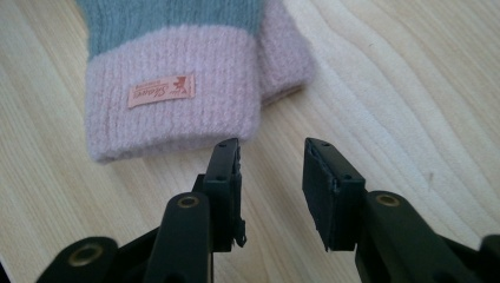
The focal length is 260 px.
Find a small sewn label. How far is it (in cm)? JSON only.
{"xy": [169, 87], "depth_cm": 10.6}
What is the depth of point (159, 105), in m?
0.106
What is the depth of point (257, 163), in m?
0.136
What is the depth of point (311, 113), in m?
0.137
